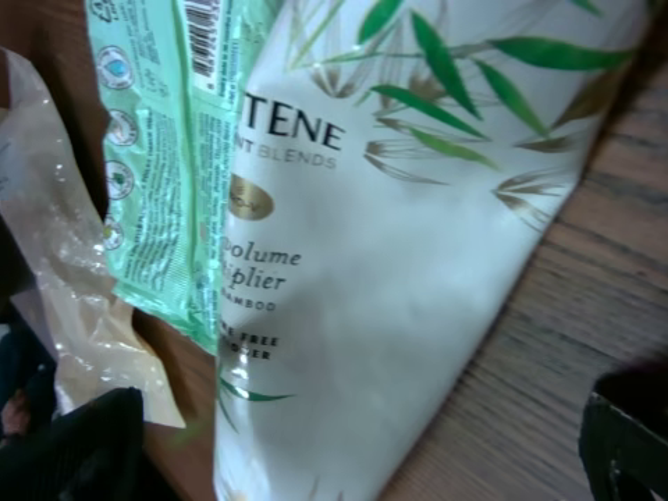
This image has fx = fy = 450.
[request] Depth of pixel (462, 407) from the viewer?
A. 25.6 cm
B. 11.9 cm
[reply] B
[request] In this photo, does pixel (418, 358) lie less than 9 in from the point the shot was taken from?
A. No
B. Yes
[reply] B
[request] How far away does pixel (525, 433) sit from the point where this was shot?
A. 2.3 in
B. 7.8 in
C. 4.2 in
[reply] C
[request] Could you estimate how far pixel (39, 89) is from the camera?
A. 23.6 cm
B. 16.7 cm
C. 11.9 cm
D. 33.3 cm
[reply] A
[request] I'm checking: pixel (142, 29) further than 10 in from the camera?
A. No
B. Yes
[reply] A
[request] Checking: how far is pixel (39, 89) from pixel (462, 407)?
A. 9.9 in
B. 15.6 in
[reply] A
